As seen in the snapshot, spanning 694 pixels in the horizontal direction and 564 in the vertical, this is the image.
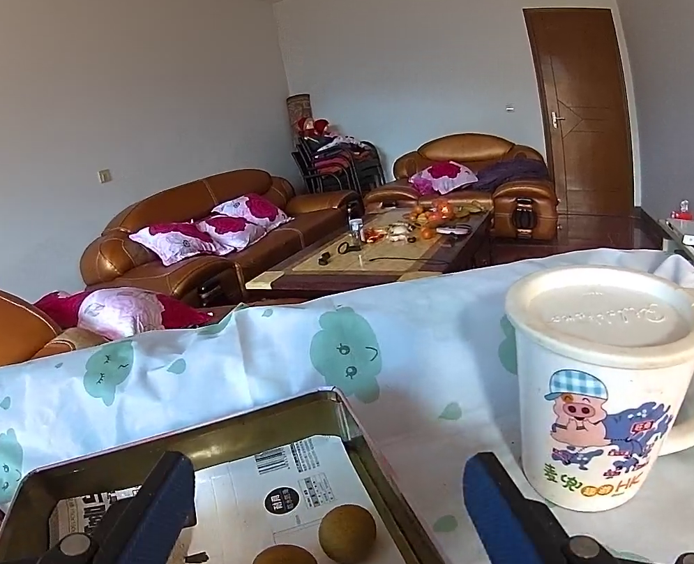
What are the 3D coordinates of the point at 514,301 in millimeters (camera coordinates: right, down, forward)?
(73, 7, 178)

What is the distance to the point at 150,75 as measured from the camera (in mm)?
2848

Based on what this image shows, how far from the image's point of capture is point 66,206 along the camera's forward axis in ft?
7.493

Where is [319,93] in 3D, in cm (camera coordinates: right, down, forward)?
(-28.0, -206.3, 435.9)

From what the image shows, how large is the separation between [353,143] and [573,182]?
2213 mm

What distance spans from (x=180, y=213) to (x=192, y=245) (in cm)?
56.1

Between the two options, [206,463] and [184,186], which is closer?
[206,463]

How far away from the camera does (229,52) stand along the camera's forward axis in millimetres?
3634

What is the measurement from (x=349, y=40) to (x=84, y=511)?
4.719 meters

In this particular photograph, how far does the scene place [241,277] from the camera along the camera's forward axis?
2.340 m

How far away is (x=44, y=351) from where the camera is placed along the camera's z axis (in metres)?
0.956

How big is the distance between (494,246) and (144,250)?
7.868 feet

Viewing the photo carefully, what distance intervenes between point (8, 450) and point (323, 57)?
472.8 centimetres

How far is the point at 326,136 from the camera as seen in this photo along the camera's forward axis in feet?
13.603

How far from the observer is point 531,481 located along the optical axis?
187mm

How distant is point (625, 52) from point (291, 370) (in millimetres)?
4584

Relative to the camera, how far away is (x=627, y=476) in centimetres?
14.8

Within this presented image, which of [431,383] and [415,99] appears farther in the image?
[415,99]

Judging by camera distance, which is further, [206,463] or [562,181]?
[562,181]

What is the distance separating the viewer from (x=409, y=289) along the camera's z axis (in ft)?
0.993

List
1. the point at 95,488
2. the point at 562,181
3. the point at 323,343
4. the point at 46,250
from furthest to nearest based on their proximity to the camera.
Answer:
1. the point at 562,181
2. the point at 46,250
3. the point at 323,343
4. the point at 95,488

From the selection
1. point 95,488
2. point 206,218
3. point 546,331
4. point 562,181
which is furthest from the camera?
point 562,181

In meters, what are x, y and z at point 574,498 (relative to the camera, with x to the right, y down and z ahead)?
(0.110, 0.098, 0.163)
